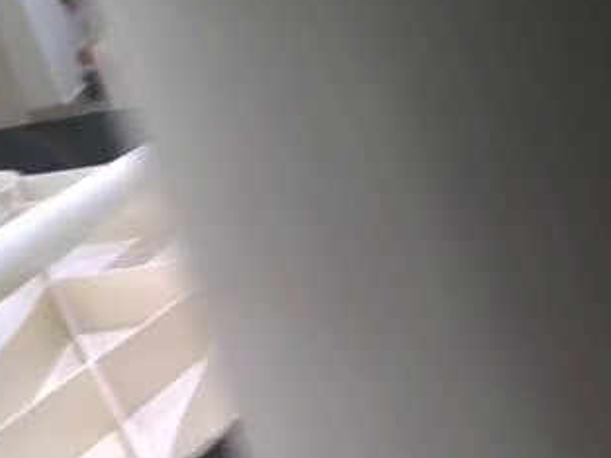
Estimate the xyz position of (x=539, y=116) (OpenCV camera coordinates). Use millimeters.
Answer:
(14, -7, 46)

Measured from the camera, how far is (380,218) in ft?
0.171

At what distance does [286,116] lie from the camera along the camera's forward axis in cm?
5.3

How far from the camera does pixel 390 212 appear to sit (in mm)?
51

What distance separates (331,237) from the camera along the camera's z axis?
5.5 centimetres

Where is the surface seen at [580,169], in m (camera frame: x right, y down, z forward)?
(0.017, -0.004, 0.046)

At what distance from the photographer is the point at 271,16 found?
0.051 meters

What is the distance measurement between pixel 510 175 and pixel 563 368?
0.044 feet

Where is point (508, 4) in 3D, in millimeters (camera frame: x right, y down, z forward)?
(12, -13, 46)

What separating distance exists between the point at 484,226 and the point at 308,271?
14mm

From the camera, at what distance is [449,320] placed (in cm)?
5.2

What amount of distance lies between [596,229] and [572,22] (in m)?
0.012

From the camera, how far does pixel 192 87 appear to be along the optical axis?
0.188 ft

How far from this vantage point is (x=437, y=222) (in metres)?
0.050

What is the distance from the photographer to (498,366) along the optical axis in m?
0.052
